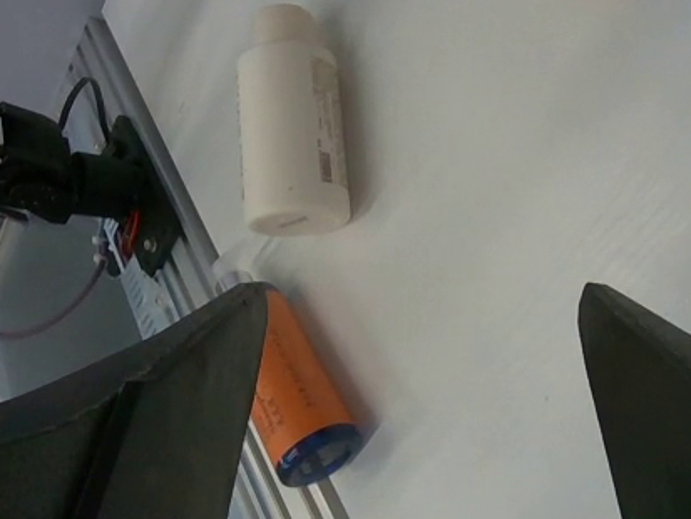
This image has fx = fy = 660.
How far does the camera sit from the spot at (409, 477)? 402 mm
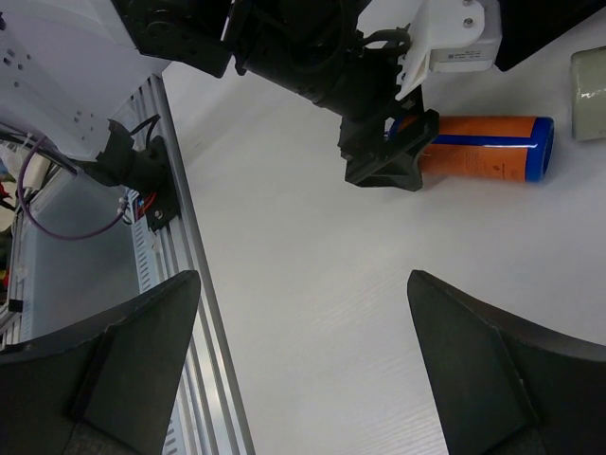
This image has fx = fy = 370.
How far does the camera sit from the spot at (62, 142)? 487 mm
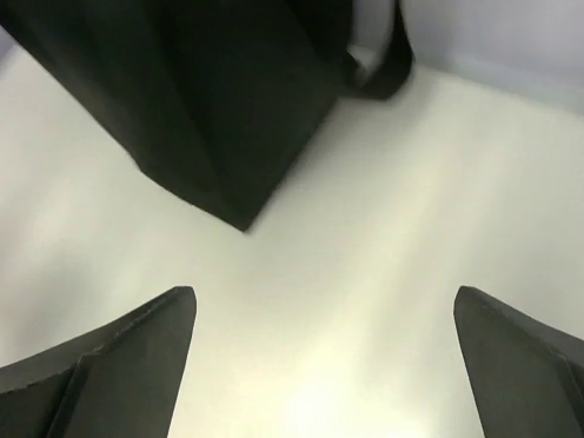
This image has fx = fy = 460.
How far does the camera sit from the spot at (51, 25)? 318 mm
